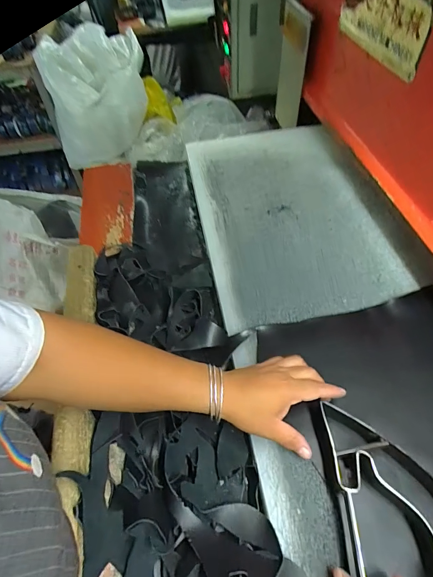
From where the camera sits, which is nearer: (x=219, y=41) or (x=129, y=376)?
(x=129, y=376)

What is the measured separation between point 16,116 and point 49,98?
0.534 feet

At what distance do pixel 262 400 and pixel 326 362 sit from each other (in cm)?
13.5

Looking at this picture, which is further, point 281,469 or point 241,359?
point 241,359

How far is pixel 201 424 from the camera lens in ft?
1.404

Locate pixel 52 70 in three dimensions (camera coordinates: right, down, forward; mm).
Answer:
(-493, -654, 1022)

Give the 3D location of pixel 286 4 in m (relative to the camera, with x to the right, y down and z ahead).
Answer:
(0.178, -0.725, 0.867)

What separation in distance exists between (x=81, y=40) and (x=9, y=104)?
37.3 cm

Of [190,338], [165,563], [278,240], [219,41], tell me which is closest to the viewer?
[165,563]

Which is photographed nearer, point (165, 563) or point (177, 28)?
point (165, 563)

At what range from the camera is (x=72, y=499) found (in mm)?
358

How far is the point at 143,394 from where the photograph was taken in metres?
0.375

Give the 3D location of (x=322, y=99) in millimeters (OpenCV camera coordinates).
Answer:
(233, -417, 748)

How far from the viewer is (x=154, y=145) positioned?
4.226 feet

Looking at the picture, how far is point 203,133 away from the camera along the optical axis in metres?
0.968

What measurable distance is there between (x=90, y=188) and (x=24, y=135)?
77.6 cm

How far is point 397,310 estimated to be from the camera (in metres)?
0.514

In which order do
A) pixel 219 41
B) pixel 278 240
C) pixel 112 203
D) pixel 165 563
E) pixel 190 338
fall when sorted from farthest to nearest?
1. pixel 219 41
2. pixel 112 203
3. pixel 278 240
4. pixel 190 338
5. pixel 165 563

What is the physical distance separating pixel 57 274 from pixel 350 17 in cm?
139.0

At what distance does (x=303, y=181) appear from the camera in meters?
0.708

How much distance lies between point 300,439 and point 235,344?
0.154 m

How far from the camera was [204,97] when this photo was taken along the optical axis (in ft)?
3.299

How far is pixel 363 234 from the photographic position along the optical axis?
608mm
